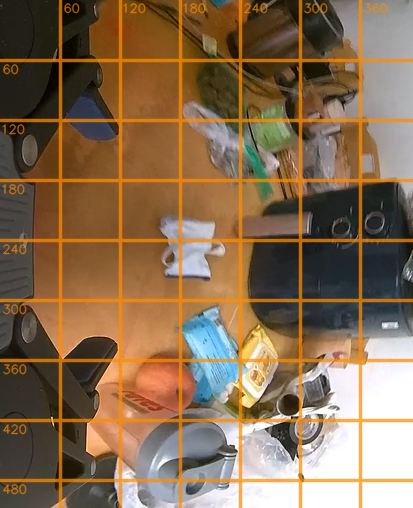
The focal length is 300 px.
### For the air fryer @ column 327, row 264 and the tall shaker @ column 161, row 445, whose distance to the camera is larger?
The air fryer

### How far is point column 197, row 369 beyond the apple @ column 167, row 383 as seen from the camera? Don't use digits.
Eight centimetres

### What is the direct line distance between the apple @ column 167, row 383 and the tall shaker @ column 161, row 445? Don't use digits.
Fourteen centimetres

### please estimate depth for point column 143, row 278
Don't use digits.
Thirty-nine centimetres

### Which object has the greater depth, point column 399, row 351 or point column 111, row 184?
Point column 399, row 351

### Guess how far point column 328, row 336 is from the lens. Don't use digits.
Fifty-one centimetres

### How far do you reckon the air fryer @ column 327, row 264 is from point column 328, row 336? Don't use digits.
Seventeen centimetres

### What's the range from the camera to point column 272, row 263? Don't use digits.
Forty-nine centimetres

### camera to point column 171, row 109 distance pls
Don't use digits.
Forty-five centimetres

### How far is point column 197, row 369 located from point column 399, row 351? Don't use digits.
Forty-nine centimetres

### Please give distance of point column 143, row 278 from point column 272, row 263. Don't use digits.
Twenty-two centimetres

